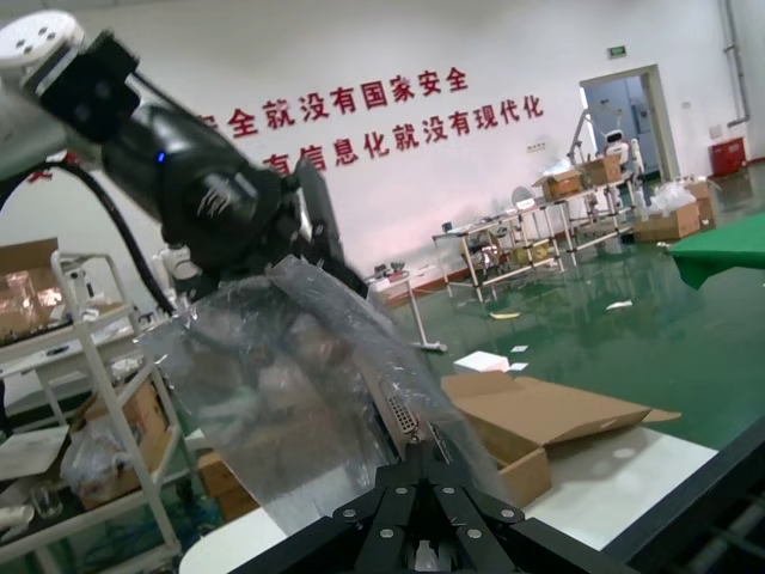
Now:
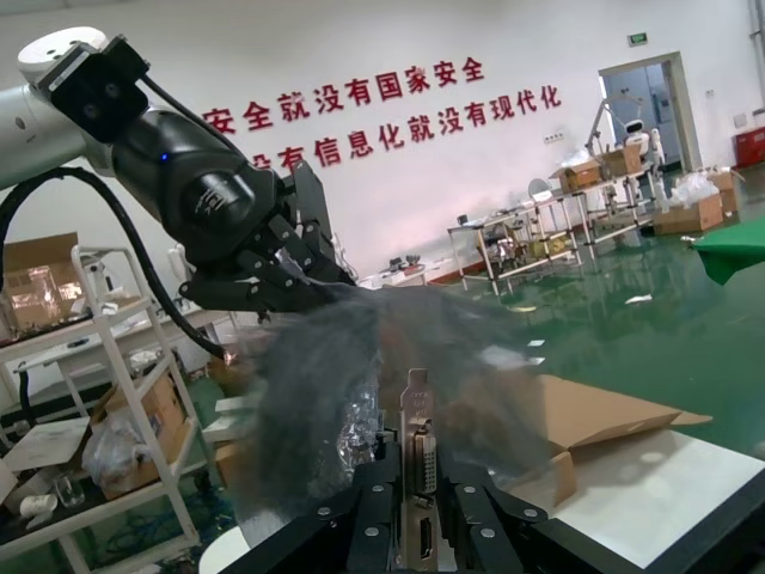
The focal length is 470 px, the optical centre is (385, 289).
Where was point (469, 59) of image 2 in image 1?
[453, 69]
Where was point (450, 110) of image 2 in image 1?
[434, 119]
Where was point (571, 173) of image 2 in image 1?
[553, 182]
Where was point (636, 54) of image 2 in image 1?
[615, 66]
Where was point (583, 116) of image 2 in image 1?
[565, 126]
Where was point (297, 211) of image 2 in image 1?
moved
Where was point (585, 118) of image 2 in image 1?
[566, 128]
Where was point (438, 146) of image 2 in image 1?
[422, 154]
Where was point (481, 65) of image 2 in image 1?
[464, 75]
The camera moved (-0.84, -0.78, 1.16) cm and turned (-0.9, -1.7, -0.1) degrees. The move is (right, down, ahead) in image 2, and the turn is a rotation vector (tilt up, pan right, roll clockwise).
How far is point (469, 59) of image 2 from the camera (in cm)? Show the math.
In image 1: (453, 69)
Lens distortion: small
With the camera's turn undone = (453, 69) rotated by (0.9, 1.7, 0.1) degrees = (468, 59)
Parallax in x = 468 - 469 = -1 px, too small to triangulate
Depth by eye ~ 509.7 cm
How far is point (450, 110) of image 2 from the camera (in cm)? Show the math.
In image 1: (434, 119)
Lens distortion: small
With the camera's turn undone = (434, 119) rotated by (0.9, 1.7, 0.1) degrees = (449, 110)
Parallax in x = 449 - 450 = -1 px, too small to triangulate
Depth by eye ~ 507.4 cm
